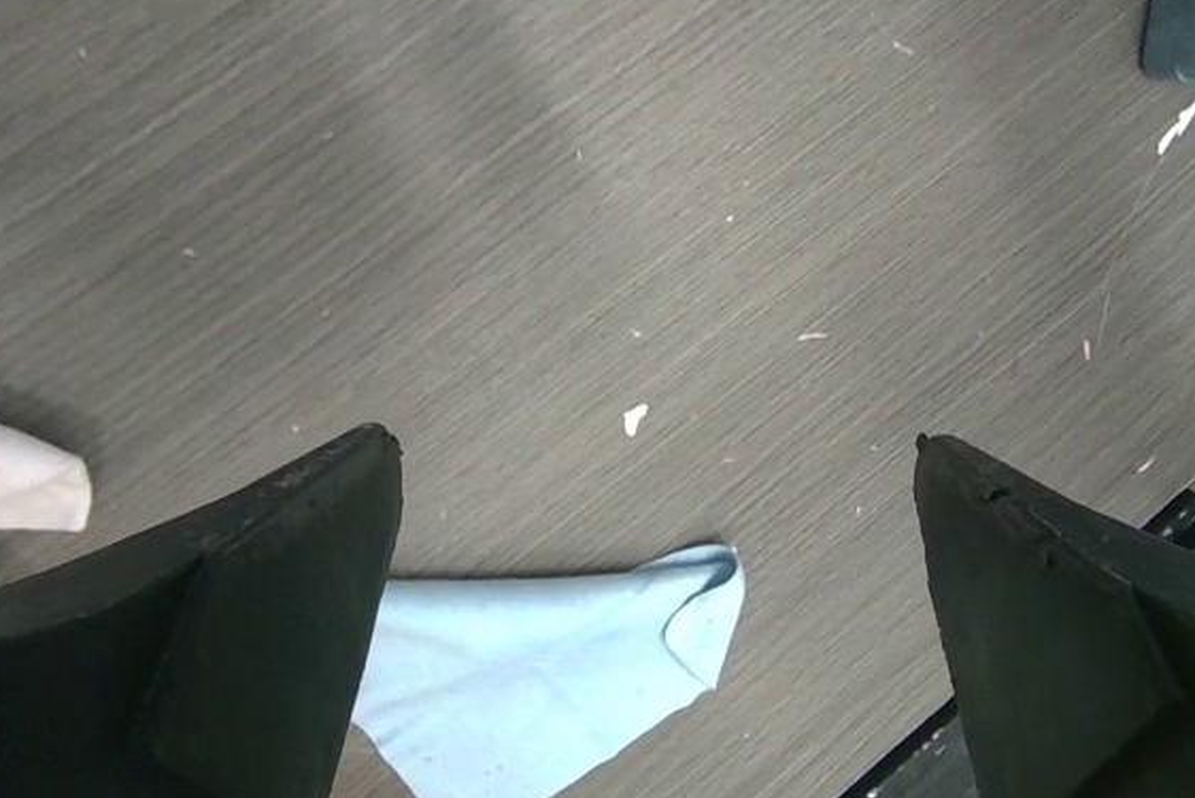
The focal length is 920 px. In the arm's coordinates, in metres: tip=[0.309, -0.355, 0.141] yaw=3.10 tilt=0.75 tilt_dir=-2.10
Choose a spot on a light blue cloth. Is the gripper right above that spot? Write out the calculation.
Light blue cloth: pixel (528, 671)
Going straight down, the gripper lands at: (489, 307)
Gap right in the image ≈ 0.007 m
Gap up in the image ≈ -0.119 m
Image right, in the arm's axes = (cos(yaw), sin(yaw)) = (cos(3.10), sin(3.10)) = (-0.999, 0.042)
Image up, in the arm's axes = (-sin(yaw), cos(yaw)) = (-0.042, -0.999)
Move = gap right * image right + gap up * image up = 0.007 * (-0.999, 0.042) + (-0.119) * (-0.042, -0.999) = (-0.002, 0.119) m
Goal = tip + move = (0.309, -0.355) + (-0.002, 0.119) = (0.307, -0.236) m
Distance to move = sqrt((-0.002)^2 + 0.119^2) = 0.119 m
Lined up (within 0.02 m)? 0.119 >= 0.02, so no
